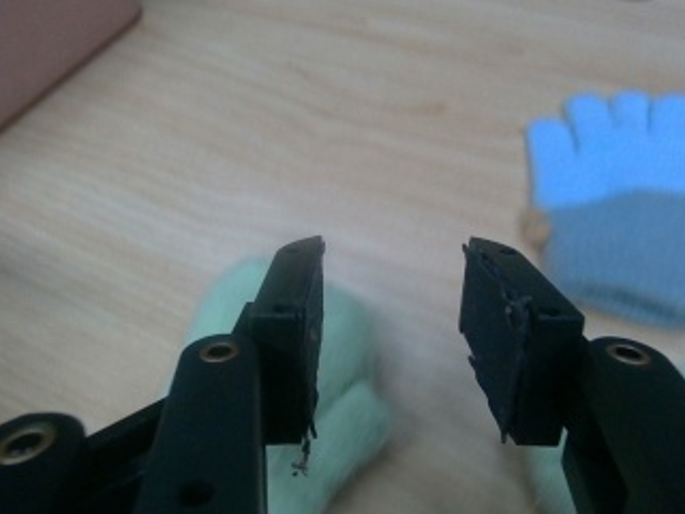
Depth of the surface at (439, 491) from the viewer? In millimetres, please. Somewhere near 148 mm.
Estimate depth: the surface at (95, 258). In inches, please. The camera is 8.2 in from the surface at (95, 258).
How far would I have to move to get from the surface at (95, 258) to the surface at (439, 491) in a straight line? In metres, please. approx 0.172 m
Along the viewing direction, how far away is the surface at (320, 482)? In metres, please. 0.138 m or so.
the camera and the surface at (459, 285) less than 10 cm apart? No
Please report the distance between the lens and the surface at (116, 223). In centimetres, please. It's 21.9 cm away.
